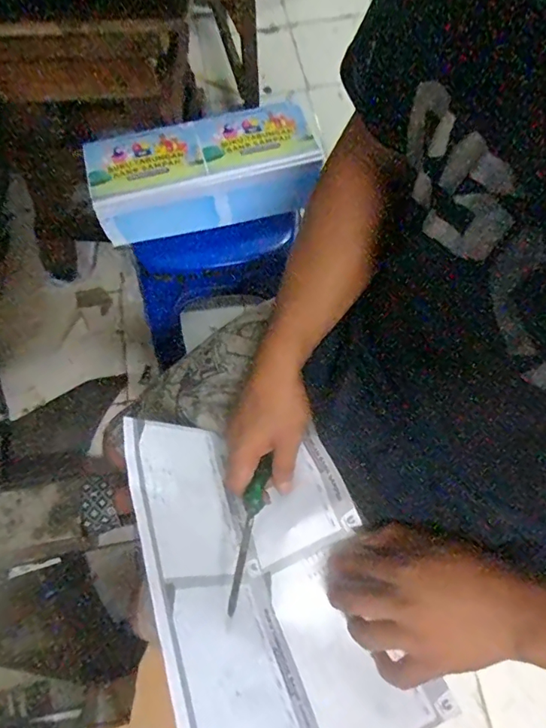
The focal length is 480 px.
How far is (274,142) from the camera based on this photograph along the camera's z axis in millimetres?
651

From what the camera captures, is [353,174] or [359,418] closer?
[353,174]

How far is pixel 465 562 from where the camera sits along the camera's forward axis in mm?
350

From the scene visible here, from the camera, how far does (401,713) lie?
1.223 ft

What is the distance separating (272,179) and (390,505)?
456 mm

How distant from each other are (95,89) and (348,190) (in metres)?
0.548

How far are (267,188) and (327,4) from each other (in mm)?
1383

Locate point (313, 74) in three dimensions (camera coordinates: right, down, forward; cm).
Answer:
(12.7, -91.2, 152.7)

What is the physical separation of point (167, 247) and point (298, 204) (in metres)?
0.198

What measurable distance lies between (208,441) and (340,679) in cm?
23.9

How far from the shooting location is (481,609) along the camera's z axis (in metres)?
0.335

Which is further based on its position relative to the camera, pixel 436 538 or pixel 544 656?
pixel 436 538

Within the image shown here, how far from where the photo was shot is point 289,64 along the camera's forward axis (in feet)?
4.977

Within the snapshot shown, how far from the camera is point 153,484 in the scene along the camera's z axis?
432mm

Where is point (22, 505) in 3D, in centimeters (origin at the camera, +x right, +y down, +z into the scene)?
(-44.8, 25.3, 86.7)

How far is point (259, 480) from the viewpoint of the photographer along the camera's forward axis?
434mm

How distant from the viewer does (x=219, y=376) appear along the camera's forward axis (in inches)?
19.85

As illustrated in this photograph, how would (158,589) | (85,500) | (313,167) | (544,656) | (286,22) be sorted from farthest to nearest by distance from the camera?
(286,22), (85,500), (313,167), (158,589), (544,656)

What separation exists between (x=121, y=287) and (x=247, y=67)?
2.169 feet

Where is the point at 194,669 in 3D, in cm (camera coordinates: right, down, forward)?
(-5.6, 21.7, 34.4)

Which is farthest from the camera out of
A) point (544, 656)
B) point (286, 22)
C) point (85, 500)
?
point (286, 22)

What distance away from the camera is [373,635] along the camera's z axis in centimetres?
36.2

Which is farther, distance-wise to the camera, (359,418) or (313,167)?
(313,167)
